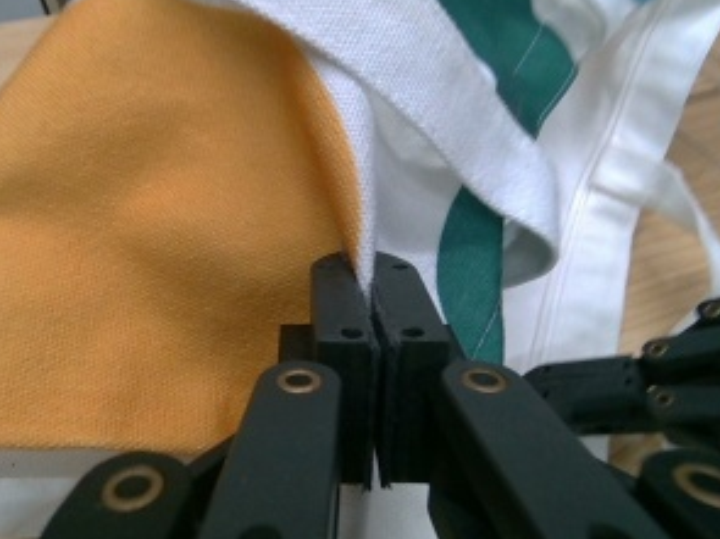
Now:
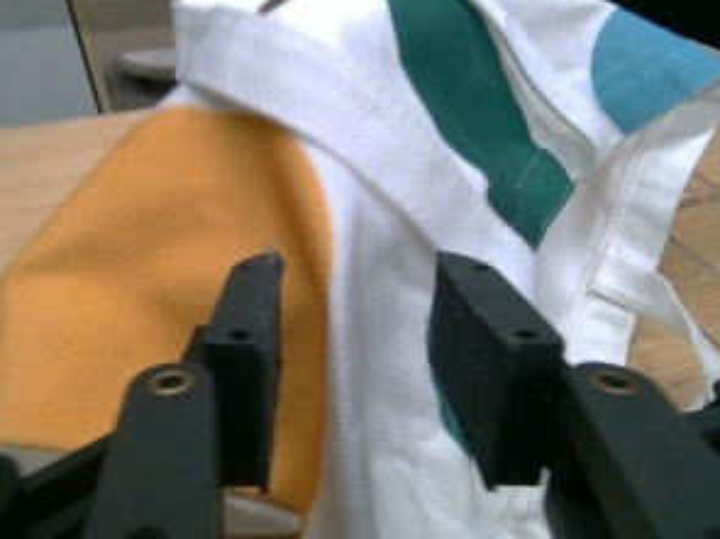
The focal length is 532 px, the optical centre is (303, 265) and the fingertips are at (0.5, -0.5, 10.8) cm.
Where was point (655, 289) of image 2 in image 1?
[661, 180]
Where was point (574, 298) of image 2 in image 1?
[574, 193]
